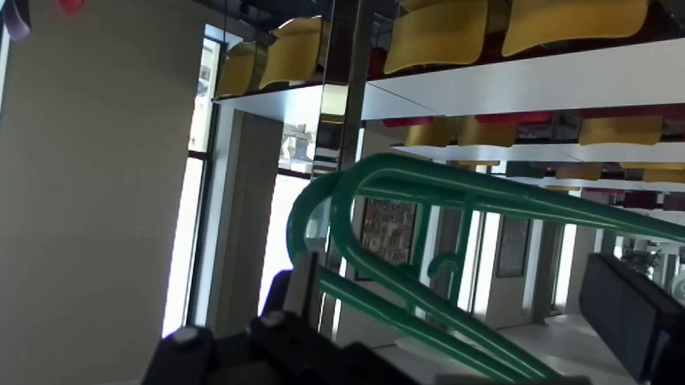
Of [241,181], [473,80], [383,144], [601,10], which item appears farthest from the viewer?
[383,144]

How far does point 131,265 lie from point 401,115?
2.180 meters

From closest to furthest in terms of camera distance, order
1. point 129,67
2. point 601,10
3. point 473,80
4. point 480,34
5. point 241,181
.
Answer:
point 601,10, point 480,34, point 473,80, point 129,67, point 241,181

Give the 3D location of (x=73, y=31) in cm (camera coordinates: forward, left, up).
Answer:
(316.4, 171.8, 102.8)

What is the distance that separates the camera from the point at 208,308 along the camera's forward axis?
382.9cm

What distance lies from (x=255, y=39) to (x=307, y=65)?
1718 millimetres

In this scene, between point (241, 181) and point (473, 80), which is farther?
point (241, 181)

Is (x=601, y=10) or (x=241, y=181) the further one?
(x=241, y=181)

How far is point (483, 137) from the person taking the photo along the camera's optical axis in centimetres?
359.0

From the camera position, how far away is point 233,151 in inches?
153.20

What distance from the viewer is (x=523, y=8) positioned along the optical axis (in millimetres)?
1740

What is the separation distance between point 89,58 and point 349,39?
339.0cm

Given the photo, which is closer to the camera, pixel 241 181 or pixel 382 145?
pixel 241 181

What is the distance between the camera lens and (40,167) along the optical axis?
3106 mm

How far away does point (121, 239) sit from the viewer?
3430 mm

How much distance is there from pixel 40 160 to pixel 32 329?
1.095 meters

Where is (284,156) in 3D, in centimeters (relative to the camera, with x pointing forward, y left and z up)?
(463.7, 54.8, 33.7)

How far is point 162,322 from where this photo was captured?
366.2 cm

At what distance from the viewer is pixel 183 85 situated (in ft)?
11.966

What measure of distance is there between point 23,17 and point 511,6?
83.02 inches

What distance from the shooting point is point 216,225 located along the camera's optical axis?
3.914 meters

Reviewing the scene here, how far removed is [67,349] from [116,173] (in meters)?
1.233

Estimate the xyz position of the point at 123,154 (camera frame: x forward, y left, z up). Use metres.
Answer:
(3.410, 1.520, 0.265)
